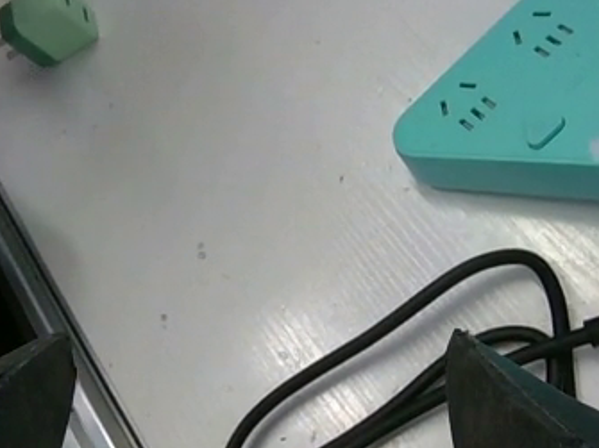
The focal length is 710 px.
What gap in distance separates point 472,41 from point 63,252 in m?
0.255

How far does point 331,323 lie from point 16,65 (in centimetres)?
29.1

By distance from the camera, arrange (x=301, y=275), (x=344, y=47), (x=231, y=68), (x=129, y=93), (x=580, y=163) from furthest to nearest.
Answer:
1. (x=129, y=93)
2. (x=231, y=68)
3. (x=344, y=47)
4. (x=301, y=275)
5. (x=580, y=163)

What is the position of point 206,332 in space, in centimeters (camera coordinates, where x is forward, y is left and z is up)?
(35.8, 4.8, -5.6)

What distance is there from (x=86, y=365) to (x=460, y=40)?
261mm

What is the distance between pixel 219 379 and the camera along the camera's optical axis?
0.348 meters

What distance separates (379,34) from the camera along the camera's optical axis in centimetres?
36.6

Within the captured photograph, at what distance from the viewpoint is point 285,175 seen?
0.365 meters

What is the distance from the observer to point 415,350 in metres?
0.313

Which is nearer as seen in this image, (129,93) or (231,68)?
(231,68)

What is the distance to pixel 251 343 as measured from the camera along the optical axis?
1.138 ft

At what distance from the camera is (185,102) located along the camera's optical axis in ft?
1.326

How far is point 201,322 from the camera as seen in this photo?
0.361 metres

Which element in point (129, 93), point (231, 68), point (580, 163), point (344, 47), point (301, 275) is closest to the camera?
point (580, 163)

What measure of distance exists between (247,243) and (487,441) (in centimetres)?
25.6

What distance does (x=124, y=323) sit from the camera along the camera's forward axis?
0.380 meters

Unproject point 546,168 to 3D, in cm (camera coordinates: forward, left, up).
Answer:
(27.6, -9.6, 2.1)

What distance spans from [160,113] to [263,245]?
0.110 m

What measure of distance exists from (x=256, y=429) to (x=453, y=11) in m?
0.226

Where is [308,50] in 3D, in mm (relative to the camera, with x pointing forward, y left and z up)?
(381, -4, 92)

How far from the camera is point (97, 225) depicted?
406 millimetres

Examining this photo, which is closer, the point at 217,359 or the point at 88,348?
the point at 217,359

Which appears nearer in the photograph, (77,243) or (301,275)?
(301,275)
